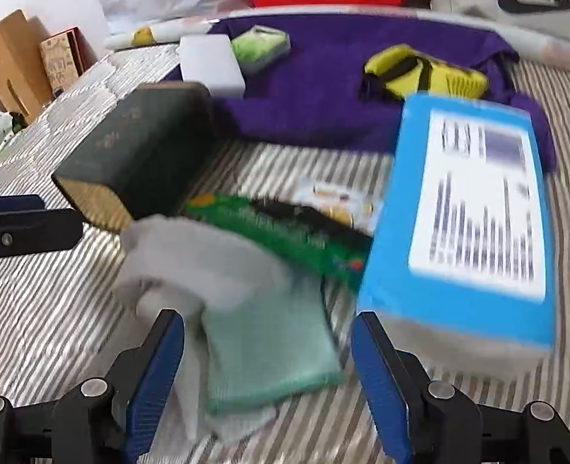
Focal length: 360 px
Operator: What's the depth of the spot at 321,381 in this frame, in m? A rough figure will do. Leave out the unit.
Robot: 0.17
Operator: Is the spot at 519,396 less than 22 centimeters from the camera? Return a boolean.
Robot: true
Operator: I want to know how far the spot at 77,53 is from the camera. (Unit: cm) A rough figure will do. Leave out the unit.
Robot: 75
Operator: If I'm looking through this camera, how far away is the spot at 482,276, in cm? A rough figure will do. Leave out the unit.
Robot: 13
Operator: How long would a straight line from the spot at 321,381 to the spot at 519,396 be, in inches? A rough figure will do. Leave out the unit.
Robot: 4
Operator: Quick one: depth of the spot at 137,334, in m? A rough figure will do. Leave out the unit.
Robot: 0.21
